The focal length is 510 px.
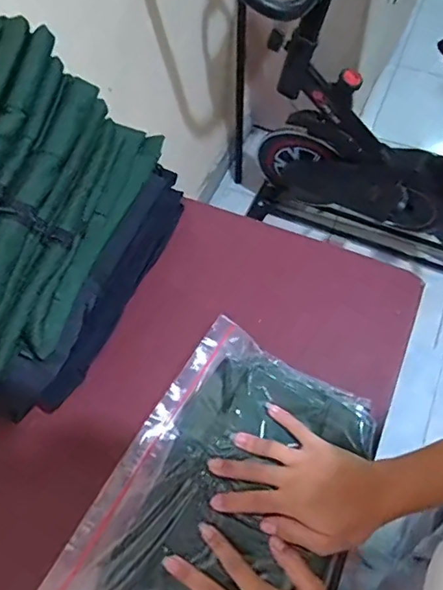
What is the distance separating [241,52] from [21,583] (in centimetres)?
142.0

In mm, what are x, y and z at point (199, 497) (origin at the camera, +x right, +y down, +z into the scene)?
(-18, 177, 463)

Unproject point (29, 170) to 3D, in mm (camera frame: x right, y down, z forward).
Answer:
(-149, -99, 404)

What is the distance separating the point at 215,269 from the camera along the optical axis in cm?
58.0

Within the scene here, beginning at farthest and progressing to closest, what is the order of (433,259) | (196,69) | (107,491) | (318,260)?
1. (433,259)
2. (196,69)
3. (318,260)
4. (107,491)

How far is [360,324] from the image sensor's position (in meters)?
0.533

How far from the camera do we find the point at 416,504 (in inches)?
15.73

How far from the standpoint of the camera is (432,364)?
126.5cm

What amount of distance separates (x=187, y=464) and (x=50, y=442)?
6.57 inches

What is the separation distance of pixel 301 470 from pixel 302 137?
41.86 inches

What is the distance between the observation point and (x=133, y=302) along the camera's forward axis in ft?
1.963

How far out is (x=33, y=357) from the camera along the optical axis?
0.432m

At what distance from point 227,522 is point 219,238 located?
0.962 ft

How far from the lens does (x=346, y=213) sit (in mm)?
1543

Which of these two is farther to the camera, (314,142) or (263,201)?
(263,201)

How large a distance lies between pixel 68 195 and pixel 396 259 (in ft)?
4.239

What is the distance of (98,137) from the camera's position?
1.663 feet

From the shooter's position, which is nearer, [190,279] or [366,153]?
[190,279]

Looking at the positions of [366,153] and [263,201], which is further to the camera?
[263,201]

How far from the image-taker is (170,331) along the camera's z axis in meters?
0.590

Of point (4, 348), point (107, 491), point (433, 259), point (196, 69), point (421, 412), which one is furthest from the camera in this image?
point (433, 259)

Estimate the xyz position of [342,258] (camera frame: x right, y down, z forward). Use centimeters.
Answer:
(13.5, -4.2, 55.9)

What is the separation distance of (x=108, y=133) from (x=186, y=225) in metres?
0.134
